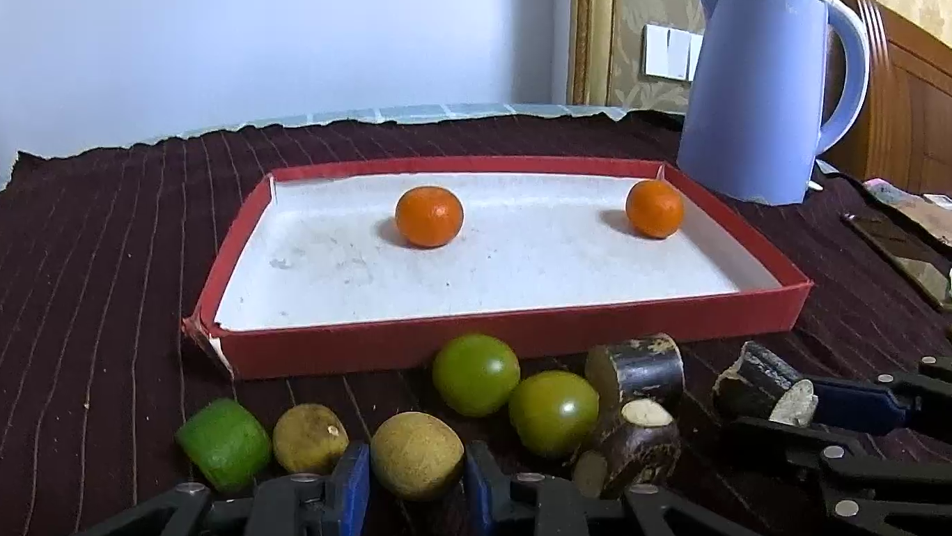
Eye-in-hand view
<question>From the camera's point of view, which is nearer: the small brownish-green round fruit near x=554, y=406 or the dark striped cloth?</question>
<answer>The small brownish-green round fruit</answer>
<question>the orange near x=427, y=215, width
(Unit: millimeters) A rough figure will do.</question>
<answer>42 millimeters</answer>
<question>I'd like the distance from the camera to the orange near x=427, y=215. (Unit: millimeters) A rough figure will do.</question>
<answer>313 millimeters</answer>
